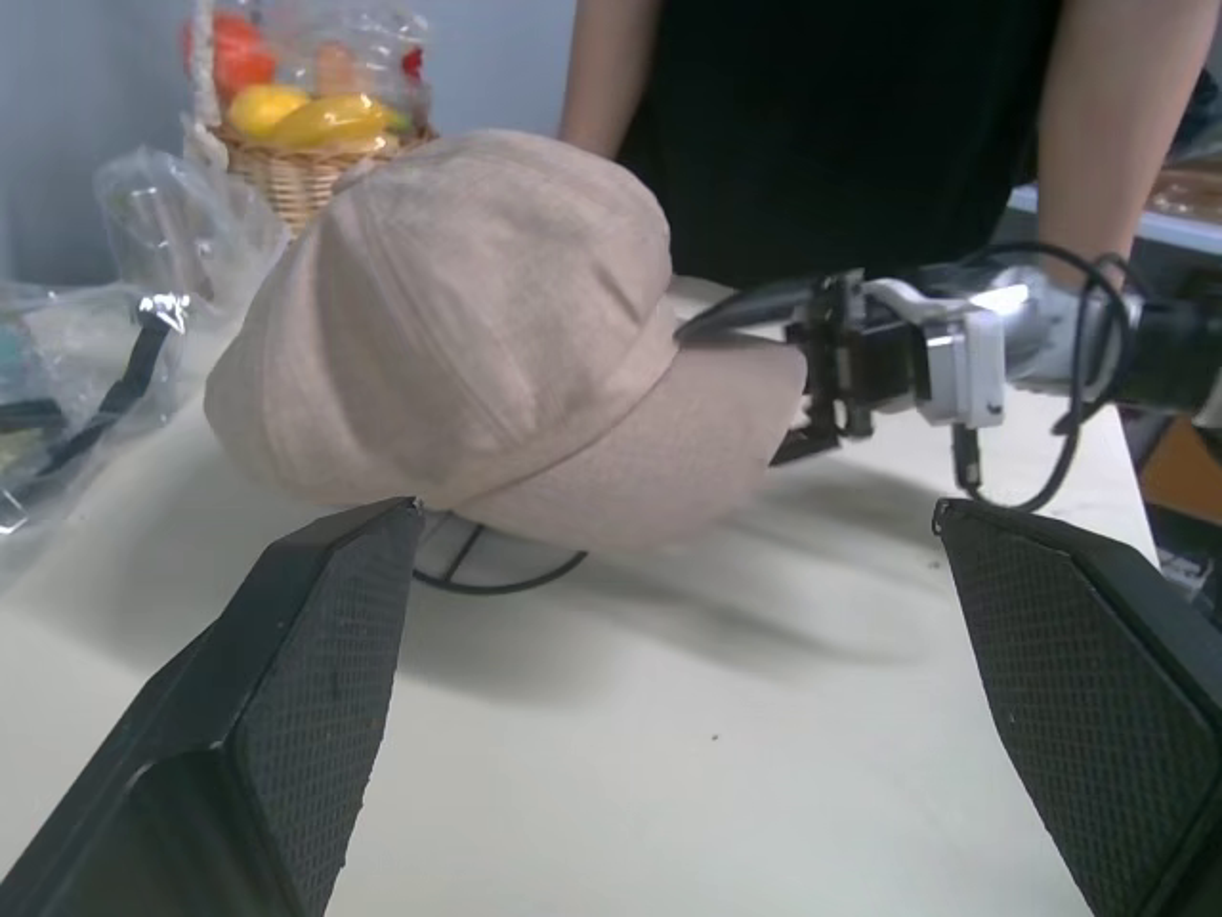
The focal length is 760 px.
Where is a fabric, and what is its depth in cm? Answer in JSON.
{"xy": [461, 348], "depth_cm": 24.5}
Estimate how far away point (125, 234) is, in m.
0.53
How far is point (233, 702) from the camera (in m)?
0.06
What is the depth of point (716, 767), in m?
0.30
